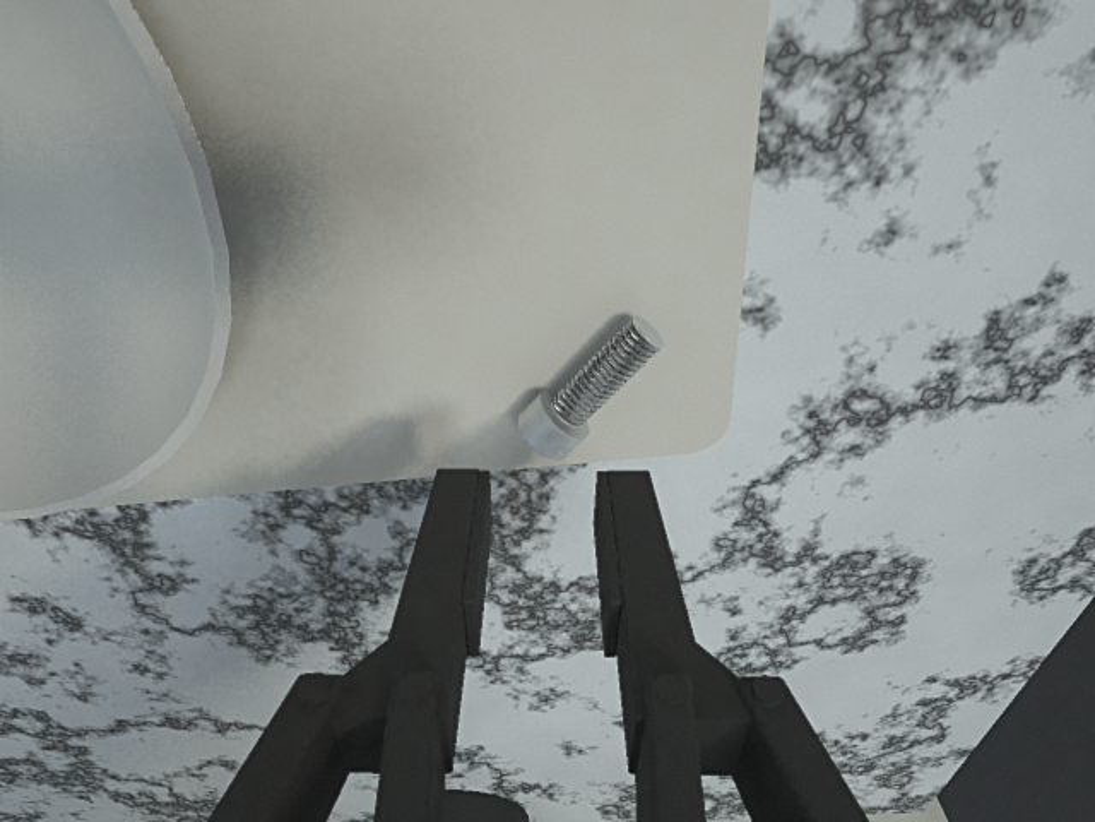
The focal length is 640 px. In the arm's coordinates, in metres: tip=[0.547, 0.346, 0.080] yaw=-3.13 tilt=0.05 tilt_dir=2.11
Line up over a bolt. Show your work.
Bolt: pixel (587, 391)
Going straight down, the gripper lands at: (539, 376)
Offset right in the image: about 0.012 m
Offset up in the image: about 0.004 m
Image right, in the arm's axes = (cos(yaw), sin(yaw)) = (cos(-3.13), sin(-3.13)) = (-1.000, -0.012)
Image up, in the arm's axes = (-sin(yaw), cos(yaw)) = (0.012, -1.000)
Move = offset right * image right + offset up * image up = 0.012 * (-1.000, -0.012) + 0.004 * (0.012, -1.000) = (-0.012, -0.004) m
Goal = tip + move = (0.547, 0.346) + (-0.012, -0.004) = (0.535, 0.342) m
Distance to move = sqrt((-0.012)^2 + (-0.004)^2) = 0.013 m
Lined up already (within 0.02 m)? 0.013 < 0.02, so yes
